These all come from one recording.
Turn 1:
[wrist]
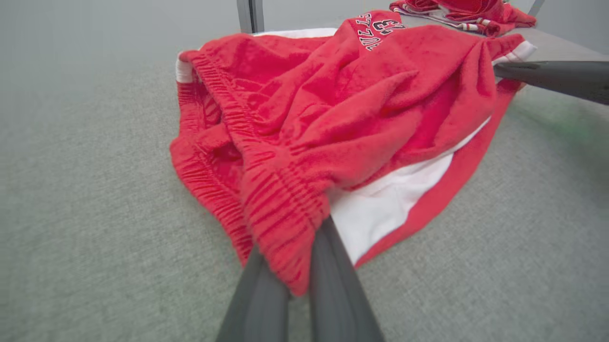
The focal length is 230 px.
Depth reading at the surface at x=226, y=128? 148 millimetres
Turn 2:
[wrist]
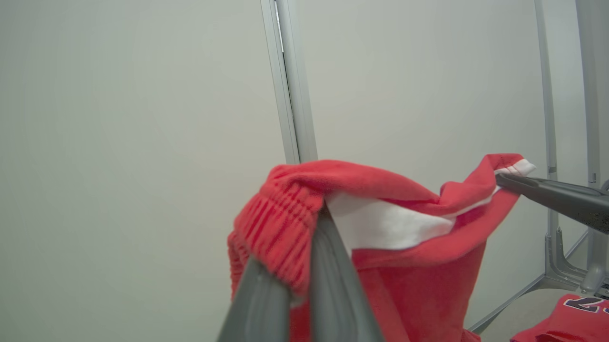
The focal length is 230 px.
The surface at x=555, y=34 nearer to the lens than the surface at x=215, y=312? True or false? false
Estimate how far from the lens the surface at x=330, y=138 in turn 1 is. 124 millimetres
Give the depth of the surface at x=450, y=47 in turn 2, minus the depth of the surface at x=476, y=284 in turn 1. 501 millimetres
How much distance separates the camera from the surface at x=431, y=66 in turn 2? 590 millimetres
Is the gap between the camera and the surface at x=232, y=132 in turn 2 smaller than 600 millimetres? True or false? true
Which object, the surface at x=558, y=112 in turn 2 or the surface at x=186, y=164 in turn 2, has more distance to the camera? the surface at x=558, y=112 in turn 2
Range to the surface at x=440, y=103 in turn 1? 168 millimetres
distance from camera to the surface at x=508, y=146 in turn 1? 171 millimetres
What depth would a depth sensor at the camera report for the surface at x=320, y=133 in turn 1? 122 millimetres
